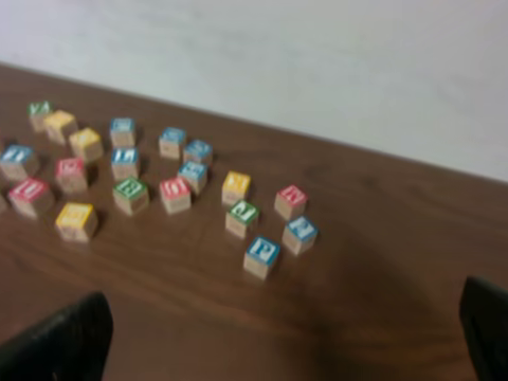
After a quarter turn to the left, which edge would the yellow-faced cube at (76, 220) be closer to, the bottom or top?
bottom

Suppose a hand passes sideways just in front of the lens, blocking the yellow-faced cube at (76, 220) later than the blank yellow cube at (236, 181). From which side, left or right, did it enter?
right

